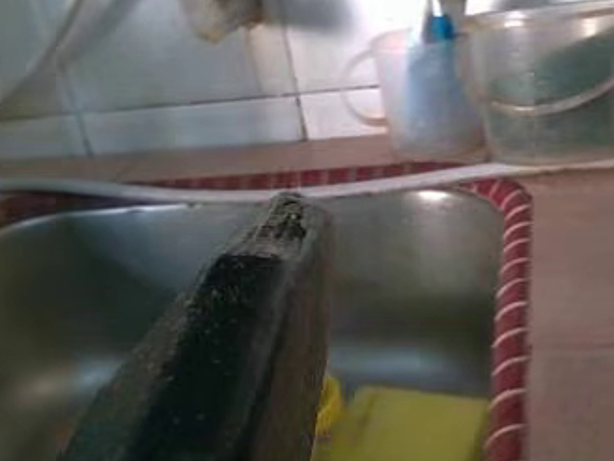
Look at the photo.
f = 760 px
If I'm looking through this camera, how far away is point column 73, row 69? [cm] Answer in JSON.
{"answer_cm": 62.2}
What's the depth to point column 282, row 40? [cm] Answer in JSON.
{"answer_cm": 56.3}
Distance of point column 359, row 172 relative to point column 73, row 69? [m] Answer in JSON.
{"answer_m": 0.259}
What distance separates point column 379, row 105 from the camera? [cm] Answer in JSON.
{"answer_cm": 56.1}
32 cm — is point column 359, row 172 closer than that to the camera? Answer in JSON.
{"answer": false}
